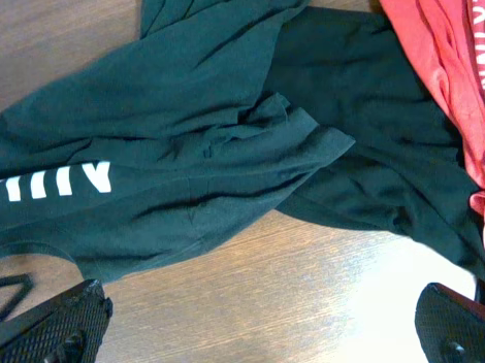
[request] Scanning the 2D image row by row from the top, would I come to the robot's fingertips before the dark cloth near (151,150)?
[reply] No.
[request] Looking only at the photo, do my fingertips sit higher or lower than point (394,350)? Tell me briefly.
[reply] The fingertips are higher in the photo.
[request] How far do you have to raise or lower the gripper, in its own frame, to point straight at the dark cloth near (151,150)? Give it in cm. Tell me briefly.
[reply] The gripper should go 7.0 cm down.
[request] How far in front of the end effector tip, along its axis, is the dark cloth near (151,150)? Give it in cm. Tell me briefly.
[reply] About 31.3 cm, forward only.
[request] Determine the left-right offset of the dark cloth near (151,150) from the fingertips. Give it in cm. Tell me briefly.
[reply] Around 13.7 cm left.
